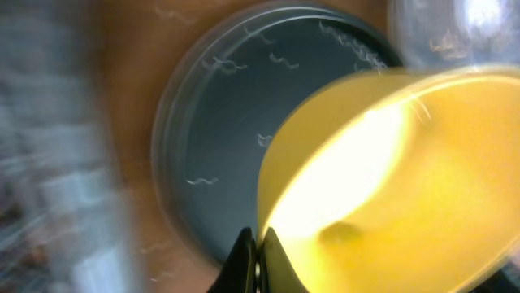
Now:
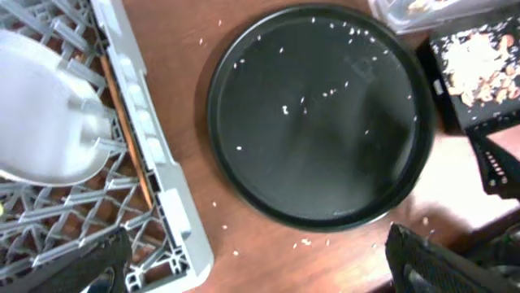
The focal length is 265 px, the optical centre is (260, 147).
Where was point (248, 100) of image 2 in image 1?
[226, 115]
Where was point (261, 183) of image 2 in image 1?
[221, 224]
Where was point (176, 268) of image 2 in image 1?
out of view
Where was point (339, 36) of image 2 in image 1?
[356, 56]
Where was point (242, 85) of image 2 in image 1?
[223, 92]
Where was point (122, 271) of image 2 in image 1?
on the gripper
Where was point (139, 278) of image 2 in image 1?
out of view
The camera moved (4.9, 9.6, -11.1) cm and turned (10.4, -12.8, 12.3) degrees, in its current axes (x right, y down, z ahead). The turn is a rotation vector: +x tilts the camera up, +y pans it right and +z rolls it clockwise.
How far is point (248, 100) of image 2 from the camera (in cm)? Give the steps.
In image 1: (226, 115)
Lens distortion: small
Without the rotation = (226, 115) rotated by (-10.4, 12.8, -12.3) degrees = (284, 165)
Shift in y = 165 - 100 = 65 px
Pixels from centre = 165 - 147 = 18 px
Depth = (focal length * move down - pixels from centre * move ahead) / shift = (265 * 9.6 - 18 * (-11.1)) / 65 = (2544 - (-199.8)) / 65 = 2743.8 / 65 = 42.2 cm
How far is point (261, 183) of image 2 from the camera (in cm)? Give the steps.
In image 1: (221, 224)
Lens distortion: small
Without the rotation = (221, 224) rotated by (-10.4, 12.8, -12.3) degrees = (304, 280)
Shift in y = 280 - 183 = 97 px
Pixels from centre = 280 - 147 = 133 px
Depth = (focal length * move down - pixels from centre * move ahead) / shift = (265 * 9.6 - 133 * (-11.1)) / 97 = (2544 - (-1476.3)) / 97 = 4020.3 / 97 = 41.4 cm
